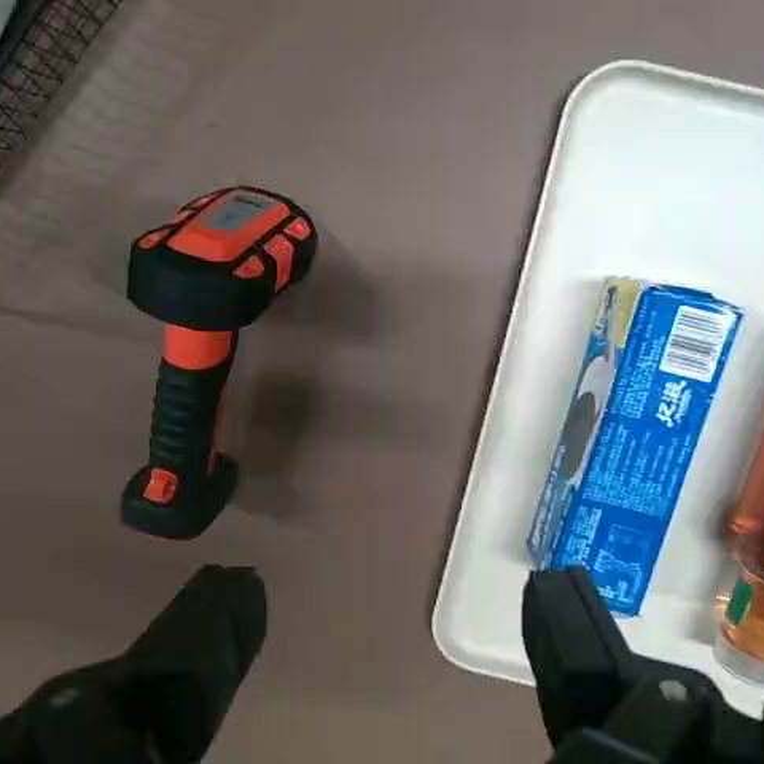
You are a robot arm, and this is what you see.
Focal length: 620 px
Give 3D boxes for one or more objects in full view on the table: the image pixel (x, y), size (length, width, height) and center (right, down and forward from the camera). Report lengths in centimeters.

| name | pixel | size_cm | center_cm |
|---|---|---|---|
| orange black cordless tool | [222, 260] | [18.7, 6.5, 9.2] | [-9.6, -1.2, 34.6] |

